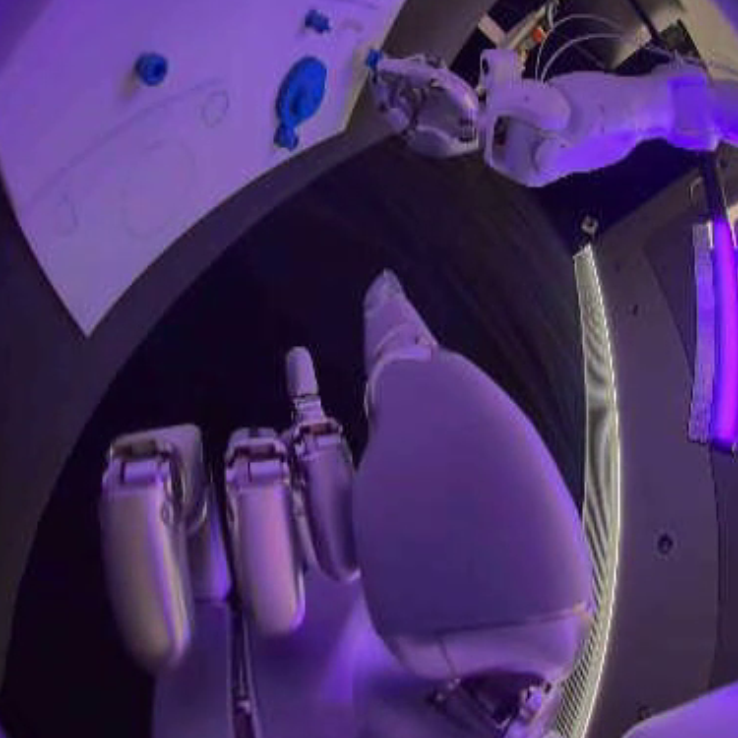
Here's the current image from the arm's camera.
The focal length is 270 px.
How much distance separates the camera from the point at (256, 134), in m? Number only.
0.207
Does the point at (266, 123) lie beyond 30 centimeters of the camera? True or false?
false
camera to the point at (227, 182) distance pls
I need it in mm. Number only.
216
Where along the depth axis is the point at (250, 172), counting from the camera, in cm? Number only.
24.0
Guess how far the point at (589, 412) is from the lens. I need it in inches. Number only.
53.2
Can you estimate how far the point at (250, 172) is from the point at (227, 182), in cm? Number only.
3.4
